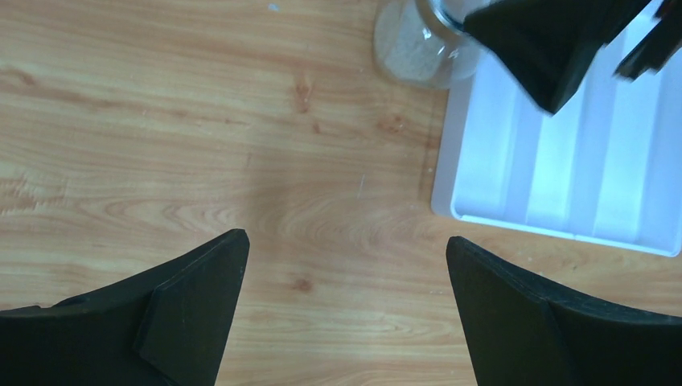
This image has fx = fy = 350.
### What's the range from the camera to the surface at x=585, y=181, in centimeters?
37.3 cm.

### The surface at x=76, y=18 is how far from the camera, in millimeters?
268 mm.

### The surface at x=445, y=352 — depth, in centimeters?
34.6 cm.

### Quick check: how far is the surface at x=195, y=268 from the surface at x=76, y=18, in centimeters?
28.7 cm.

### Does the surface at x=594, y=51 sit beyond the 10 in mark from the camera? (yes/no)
No.

